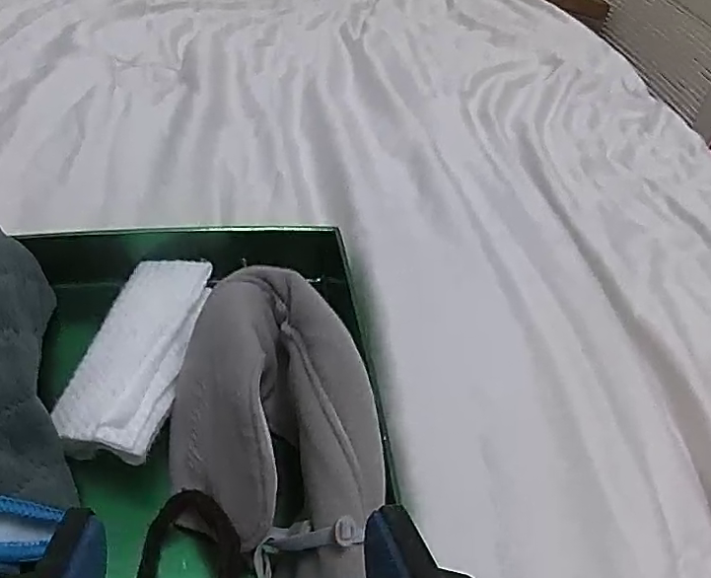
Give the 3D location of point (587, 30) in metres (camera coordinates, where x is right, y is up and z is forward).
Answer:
(0.315, 0.336, 0.717)

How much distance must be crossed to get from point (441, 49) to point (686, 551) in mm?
499

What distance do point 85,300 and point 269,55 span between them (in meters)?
0.310

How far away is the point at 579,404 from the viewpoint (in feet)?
0.983

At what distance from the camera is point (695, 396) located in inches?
12.38

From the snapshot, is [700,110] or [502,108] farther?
[700,110]

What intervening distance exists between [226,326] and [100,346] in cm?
6.5

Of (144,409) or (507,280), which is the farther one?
(507,280)

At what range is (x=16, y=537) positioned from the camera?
17.9 centimetres

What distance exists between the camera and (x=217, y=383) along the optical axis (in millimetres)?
220

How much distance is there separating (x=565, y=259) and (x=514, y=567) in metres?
0.209

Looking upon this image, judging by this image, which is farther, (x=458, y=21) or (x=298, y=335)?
(x=458, y=21)

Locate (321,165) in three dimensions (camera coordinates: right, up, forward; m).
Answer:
(-0.020, 0.080, 0.395)

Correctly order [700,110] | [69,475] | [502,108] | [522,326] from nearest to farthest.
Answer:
1. [69,475]
2. [522,326]
3. [502,108]
4. [700,110]

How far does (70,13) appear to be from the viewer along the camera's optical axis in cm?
52.7

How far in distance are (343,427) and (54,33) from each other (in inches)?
18.90

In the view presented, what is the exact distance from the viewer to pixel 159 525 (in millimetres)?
217

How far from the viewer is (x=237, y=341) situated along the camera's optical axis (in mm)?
222

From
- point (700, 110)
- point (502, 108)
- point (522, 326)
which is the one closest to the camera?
point (522, 326)

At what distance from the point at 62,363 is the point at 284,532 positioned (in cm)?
13.4

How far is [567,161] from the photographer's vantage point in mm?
475

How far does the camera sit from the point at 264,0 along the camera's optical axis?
2.011ft

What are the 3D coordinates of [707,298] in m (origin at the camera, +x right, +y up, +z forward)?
(0.253, 0.000, 0.388)
